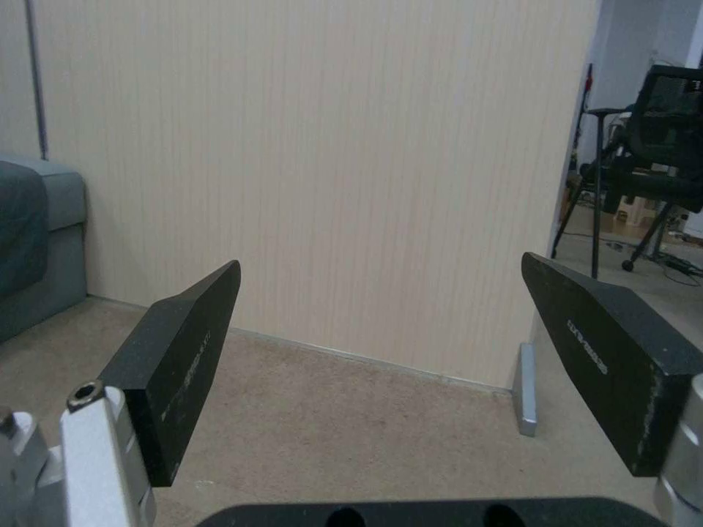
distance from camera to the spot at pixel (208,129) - 832 mm
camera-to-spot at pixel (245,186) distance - 856 mm
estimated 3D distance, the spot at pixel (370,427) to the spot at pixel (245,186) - 508 mm
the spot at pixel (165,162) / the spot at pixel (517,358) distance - 939 mm
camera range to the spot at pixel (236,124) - 813 mm
